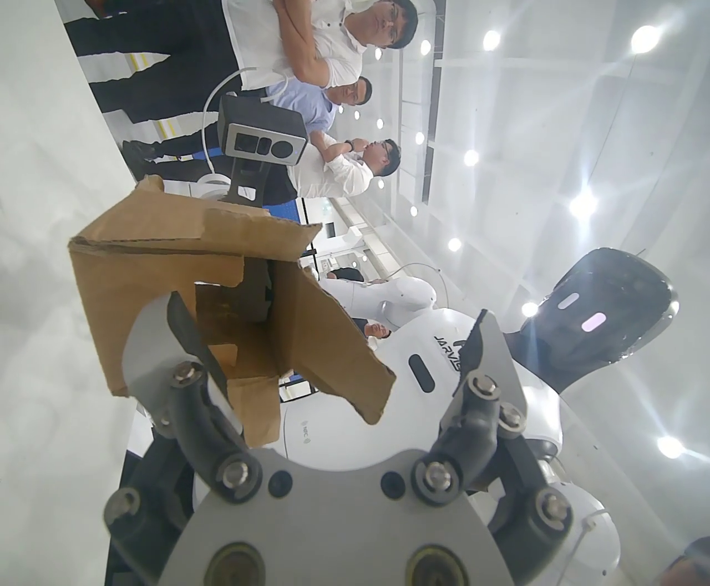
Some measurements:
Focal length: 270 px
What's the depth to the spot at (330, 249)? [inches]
226.8 in
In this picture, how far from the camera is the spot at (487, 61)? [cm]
304.8 cm
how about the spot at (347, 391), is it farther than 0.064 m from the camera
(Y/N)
Y
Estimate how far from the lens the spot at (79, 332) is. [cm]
32.4 cm
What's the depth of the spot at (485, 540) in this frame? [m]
0.046 m
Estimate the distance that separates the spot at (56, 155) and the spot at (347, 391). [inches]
20.1 in
